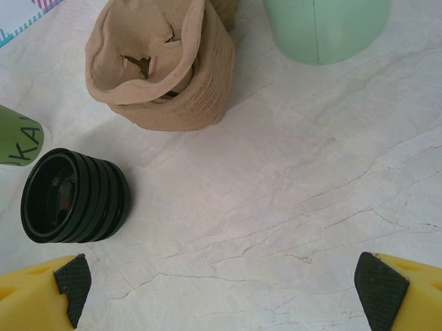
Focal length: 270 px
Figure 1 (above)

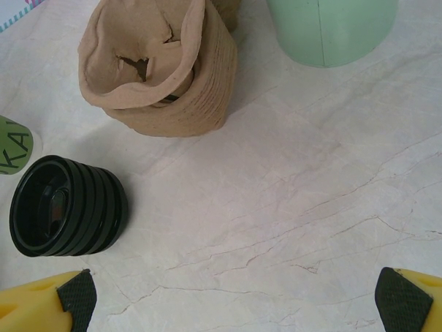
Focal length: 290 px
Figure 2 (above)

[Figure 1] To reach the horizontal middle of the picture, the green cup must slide right.
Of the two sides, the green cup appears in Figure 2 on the left.
